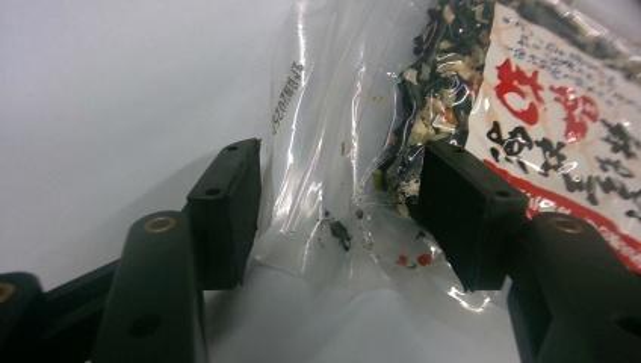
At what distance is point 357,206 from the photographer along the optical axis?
100mm

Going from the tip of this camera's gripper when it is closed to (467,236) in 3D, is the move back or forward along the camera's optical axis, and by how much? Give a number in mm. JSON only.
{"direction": "back", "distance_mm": 33}

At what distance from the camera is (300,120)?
0.359 ft

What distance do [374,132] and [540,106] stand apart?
7.2 cm

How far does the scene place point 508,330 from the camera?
11.2cm

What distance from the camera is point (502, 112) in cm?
12.1

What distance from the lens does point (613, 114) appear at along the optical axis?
139 mm

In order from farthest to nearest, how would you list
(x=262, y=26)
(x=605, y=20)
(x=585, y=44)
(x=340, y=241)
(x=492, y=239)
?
(x=605, y=20) > (x=585, y=44) > (x=262, y=26) > (x=340, y=241) > (x=492, y=239)

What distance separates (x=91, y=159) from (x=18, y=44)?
0.142 feet

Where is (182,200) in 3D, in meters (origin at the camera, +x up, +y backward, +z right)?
(-0.005, -0.098, -0.041)

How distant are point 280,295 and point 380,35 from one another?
9.6 centimetres

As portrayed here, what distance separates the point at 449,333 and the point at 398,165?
0.058 m

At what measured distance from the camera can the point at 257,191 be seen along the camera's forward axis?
3.70 inches

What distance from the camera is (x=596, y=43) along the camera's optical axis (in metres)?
0.155

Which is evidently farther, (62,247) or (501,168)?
(501,168)

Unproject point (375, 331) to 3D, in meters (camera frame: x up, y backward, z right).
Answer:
(-0.047, -0.102, 0.017)

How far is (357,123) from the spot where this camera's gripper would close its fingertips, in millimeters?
16

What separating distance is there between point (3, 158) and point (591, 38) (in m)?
0.234

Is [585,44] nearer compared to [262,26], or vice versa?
[262,26]

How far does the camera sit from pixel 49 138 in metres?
0.094

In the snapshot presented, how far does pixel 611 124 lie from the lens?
136mm

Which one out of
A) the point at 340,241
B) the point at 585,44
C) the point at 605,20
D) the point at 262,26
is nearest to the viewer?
the point at 340,241

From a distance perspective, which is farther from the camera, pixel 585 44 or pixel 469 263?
pixel 585 44

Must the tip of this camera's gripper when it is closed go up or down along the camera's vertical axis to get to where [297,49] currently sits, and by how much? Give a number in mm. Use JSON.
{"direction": "up", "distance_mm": 44}

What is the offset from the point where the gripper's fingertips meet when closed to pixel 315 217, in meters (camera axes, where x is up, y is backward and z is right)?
(-0.015, 0.007, -0.006)

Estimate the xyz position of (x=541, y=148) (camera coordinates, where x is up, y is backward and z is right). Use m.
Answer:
(0.012, -0.120, 0.082)

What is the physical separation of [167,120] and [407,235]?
84 mm
